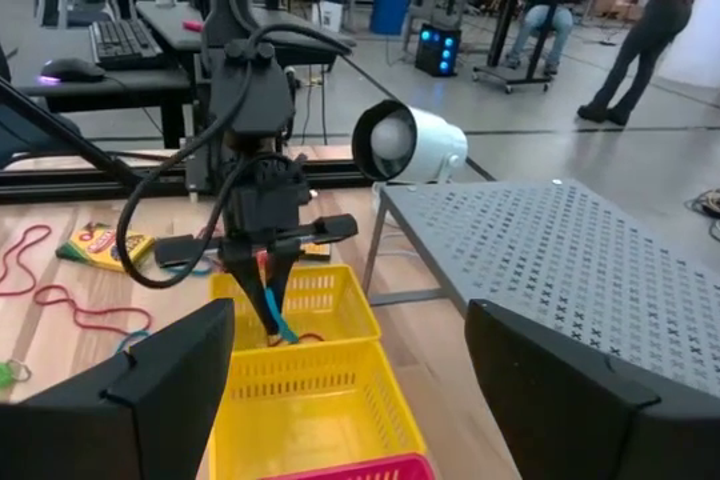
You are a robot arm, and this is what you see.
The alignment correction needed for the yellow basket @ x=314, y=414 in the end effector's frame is 0.7 cm to the left and 22.6 cm down.
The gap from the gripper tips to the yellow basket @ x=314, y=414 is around 31.2 cm.
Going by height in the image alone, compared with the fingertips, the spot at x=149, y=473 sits lower.
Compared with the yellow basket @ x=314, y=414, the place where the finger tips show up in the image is higher.
